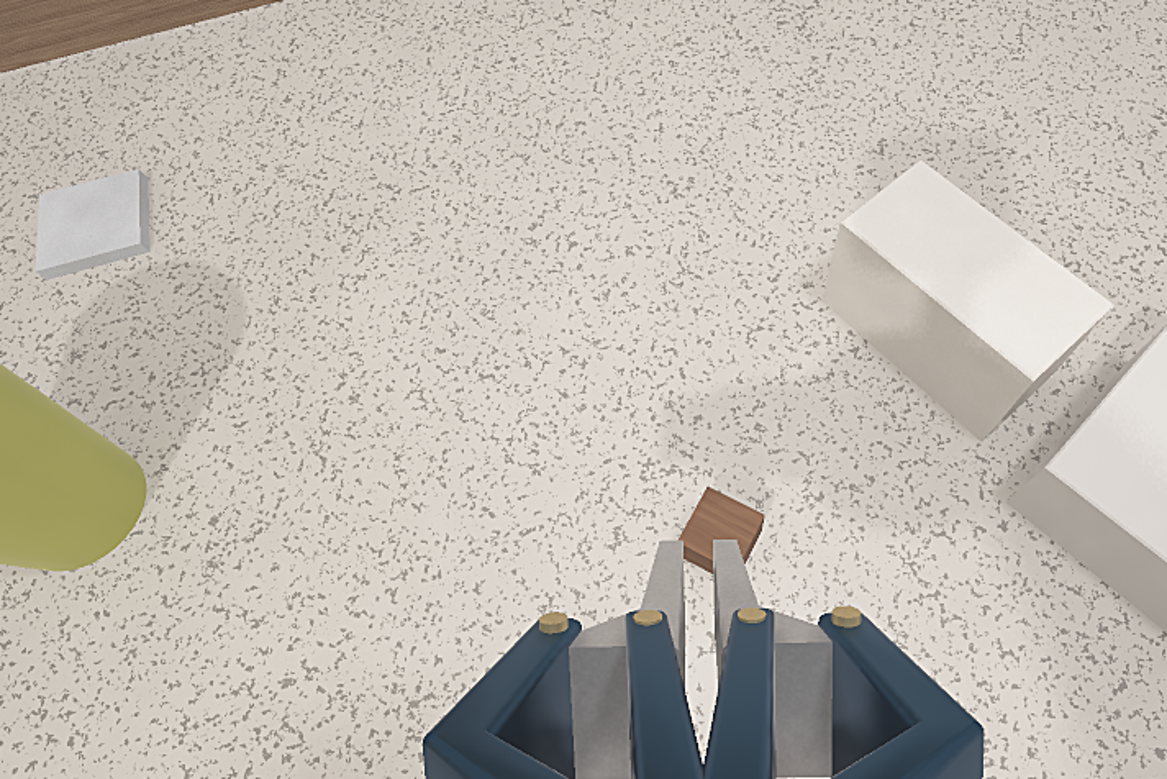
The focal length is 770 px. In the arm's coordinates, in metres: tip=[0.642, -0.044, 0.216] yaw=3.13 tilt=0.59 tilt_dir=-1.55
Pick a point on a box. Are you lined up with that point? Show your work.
Box: pixel (958, 297)
Where the gripper would land: (706, 653)
Gap right in the image ~ 0.092 m
Gap up in the image ~ 0.111 m
Image right, in the arm's axes = (cos(yaw), sin(yaw)) = (cos(3.13), sin(3.13)) = (-1.000, 0.012)
Image up, in the arm's axes = (-sin(yaw), cos(yaw)) = (-0.012, -1.000)
Move = gap right * image right + gap up * image up = 0.092 * (-1.000, 0.012) + 0.111 * (-0.012, -1.000) = (-0.093, -0.110) m
Goal = tip + move = (0.642, -0.044) + (-0.093, -0.110) = (0.549, -0.154) m
Length of the move = sqrt((-0.093)**2 + (-0.110)**2) = 0.144 m
Lined up (within 0.02 m)? 0.144 >= 0.02, so no
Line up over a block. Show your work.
Block: pixel (720, 523)
Where the gripper would land: (706, 653)
Gap right in the image ~ 0.007 m
Gap up in the image ~ 0.041 m
Image right, in the arm's axes = (cos(yaw), sin(yaw)) = (cos(3.13), sin(3.13)) = (-1.000, 0.012)
Image up, in the arm's axes = (-sin(yaw), cos(yaw)) = (-0.012, -1.000)
Move = gap right * image right + gap up * image up = 0.007 * (-1.000, 0.012) + 0.041 * (-0.012, -1.000) = (-0.007, -0.041) m
Goal = tip + move = (0.642, -0.044) + (-0.007, -0.041) = (0.635, -0.085) m
Length of the move = sqrt((-0.007)**2 + (-0.041)**2) = 0.042 m
Lined up before the move (within 0.02 m)? 0.042 >= 0.02, so no
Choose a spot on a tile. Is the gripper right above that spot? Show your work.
Tile: pixel (92, 223)
Where the gripper would land: (706, 653)
Gap right in the image ~ -0.284 m
Gap up in the image ~ 0.198 m
Image right, in the arm's axes = (cos(yaw), sin(yaw)) = (cos(3.13), sin(3.13)) = (-1.000, 0.012)
Image up, in the arm's axes = (-sin(yaw), cos(yaw)) = (-0.012, -1.000)
Move = gap right * image right + gap up * image up = -0.284 * (-1.000, 0.012) + 0.198 * (-0.012, -1.000) = (0.282, -0.201) m
Goal = tip + move = (0.642, -0.044) + (0.282, -0.201) = (0.924, -0.245) m
Length of the move = sqrt(0.282**2 + (-0.201)**2) = 0.346 m
Lined up (within 0.02 m)? 0.346 >= 0.02, so no
